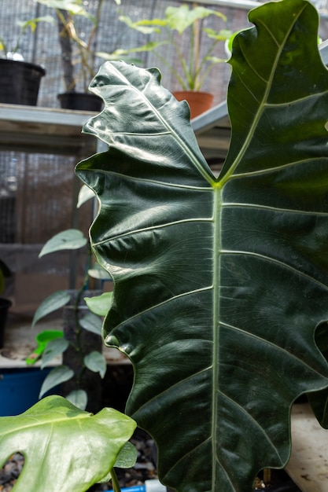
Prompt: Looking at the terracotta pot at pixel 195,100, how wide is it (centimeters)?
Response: approx. 13.4 centimeters

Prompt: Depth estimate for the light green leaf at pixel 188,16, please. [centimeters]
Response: approx. 235.5 centimeters

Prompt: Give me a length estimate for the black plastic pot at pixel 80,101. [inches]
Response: approx. 6.0 inches

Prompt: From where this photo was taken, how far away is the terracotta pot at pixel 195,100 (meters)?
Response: approx. 2.544 meters

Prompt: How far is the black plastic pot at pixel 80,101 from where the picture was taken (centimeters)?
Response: approx. 262.4 centimeters

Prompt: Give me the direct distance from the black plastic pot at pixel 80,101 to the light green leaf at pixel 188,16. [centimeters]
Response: approx. 50.0 centimeters

